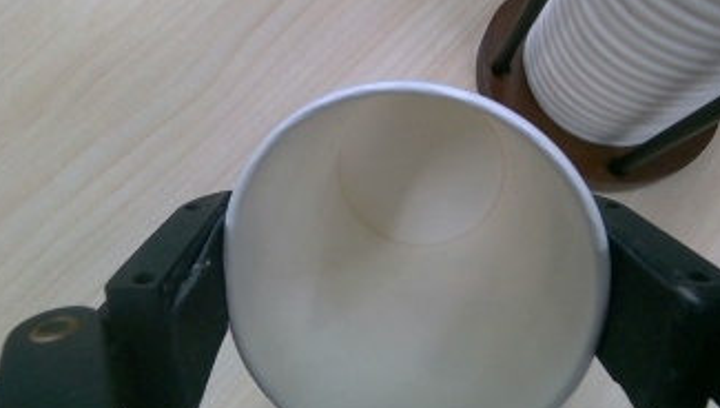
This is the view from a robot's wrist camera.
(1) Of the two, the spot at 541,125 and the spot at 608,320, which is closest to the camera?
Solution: the spot at 608,320
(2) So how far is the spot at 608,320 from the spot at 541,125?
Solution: 0.142 m
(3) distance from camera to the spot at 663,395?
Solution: 0.068 m
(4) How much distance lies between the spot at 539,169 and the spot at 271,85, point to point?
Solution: 0.151 m
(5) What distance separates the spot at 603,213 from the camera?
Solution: 0.084 m
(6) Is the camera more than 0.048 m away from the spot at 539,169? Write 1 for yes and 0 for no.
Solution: 1
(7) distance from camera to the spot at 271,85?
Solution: 0.213 m
